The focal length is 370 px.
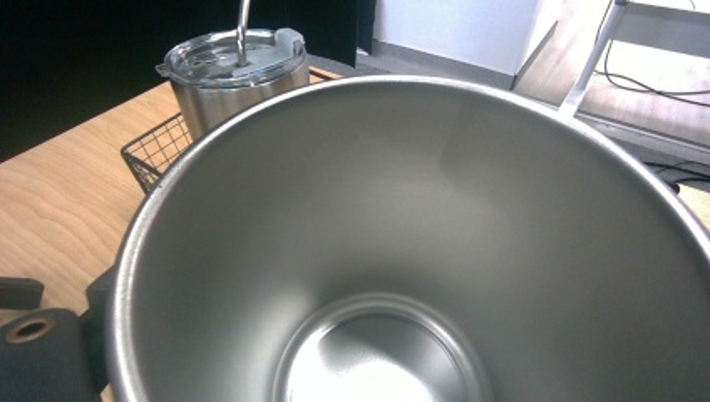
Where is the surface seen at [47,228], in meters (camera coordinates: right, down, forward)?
(-0.296, 0.027, 0.349)

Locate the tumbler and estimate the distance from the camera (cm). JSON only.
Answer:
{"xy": [233, 79], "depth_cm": 20.2}

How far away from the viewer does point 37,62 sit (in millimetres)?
707

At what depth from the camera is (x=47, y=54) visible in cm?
71.6

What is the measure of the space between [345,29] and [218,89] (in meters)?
1.301

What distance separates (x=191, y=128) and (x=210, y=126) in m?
0.018

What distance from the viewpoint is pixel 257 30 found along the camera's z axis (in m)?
0.246

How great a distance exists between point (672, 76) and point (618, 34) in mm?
616

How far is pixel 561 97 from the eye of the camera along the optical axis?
5.764ft

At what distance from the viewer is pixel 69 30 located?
28.84 inches

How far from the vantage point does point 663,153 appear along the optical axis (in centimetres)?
149.0

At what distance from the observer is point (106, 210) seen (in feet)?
1.195

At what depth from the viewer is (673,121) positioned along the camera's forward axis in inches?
63.86

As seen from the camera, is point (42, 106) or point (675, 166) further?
point (675, 166)

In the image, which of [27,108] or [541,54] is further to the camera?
[541,54]

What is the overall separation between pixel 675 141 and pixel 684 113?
25.4cm

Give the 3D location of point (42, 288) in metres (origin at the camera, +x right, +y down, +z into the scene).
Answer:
(-0.240, 0.068, 0.278)

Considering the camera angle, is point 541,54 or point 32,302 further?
point 541,54

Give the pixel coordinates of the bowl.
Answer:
(402, 252)
